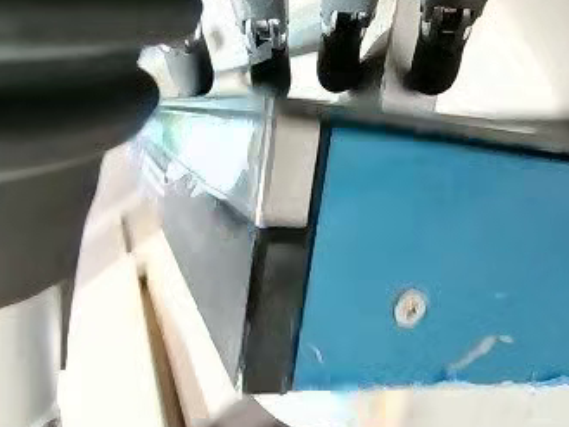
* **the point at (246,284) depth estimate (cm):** 8.6
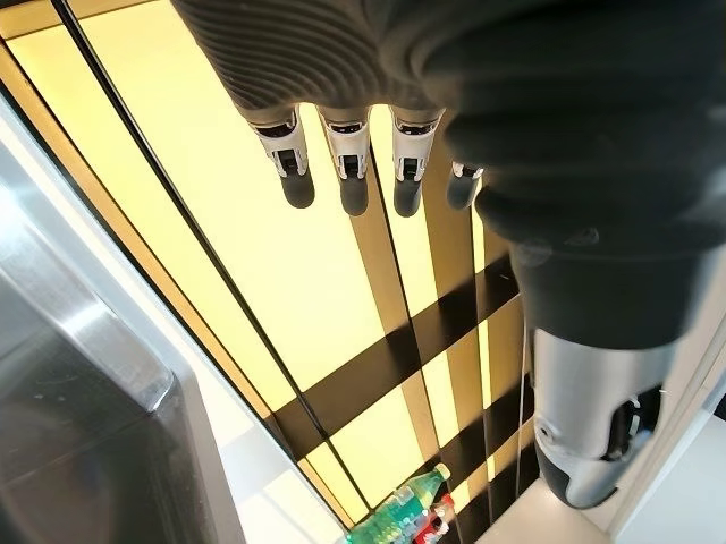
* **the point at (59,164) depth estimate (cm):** 29.4
